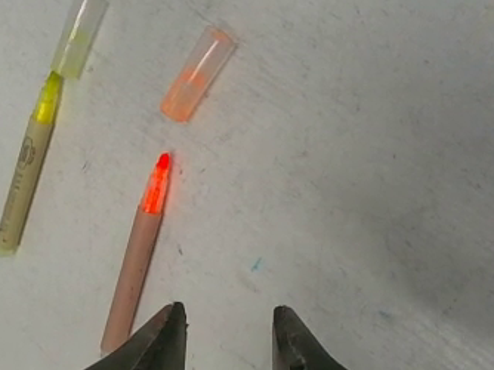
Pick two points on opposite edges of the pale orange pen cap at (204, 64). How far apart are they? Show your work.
Real size ≈ 4.0 cm
Edges: (172, 119), (224, 31)
Size in pixels = √((224 − 172)² + (119 − 31)²) = 102 px
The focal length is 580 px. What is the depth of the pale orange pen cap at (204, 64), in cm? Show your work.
Depth = focal length × real size / size in pixels = 580 × 4.0 / 102 = 22.7 cm
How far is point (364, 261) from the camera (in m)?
0.212
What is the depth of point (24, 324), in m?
0.326
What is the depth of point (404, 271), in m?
0.205
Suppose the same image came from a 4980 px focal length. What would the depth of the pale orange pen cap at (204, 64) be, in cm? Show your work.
Depth = focal length × real size / size in pixels = 4980 × 4.0 / 102 = 195.3 cm
